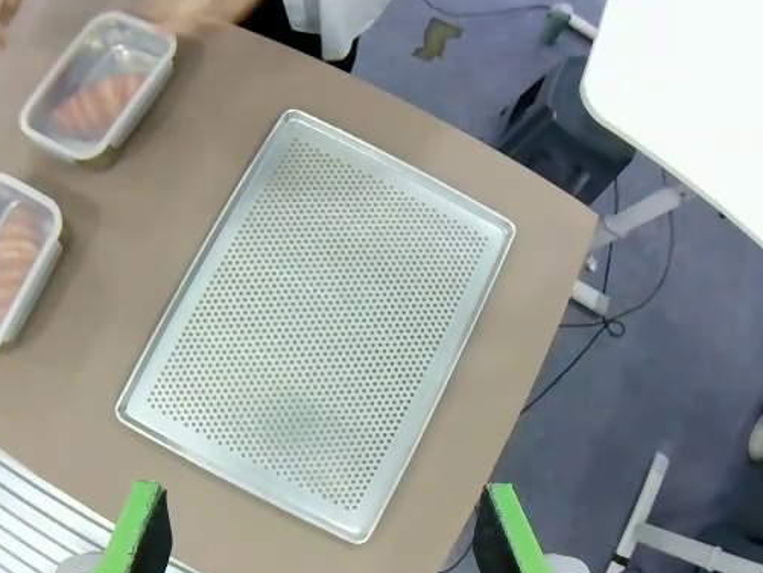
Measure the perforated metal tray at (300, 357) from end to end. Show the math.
True size ≈ 40.7 cm
Edges: (236, 483), (405, 165)
Apparent size = sqrt((405 - 236)^2 + (483 - 165)^2) = 360 px
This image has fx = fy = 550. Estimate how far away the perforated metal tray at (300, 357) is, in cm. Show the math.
Depth = focal length * true size / apparent size = 550 * 40.7 / 360 = 62.2 cm
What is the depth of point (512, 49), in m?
1.638
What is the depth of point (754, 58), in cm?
69.8
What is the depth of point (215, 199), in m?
0.606
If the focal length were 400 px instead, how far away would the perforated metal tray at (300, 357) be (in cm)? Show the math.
Depth = focal length * true size / apparent size = 400 * 40.7 / 360 = 45.2 cm
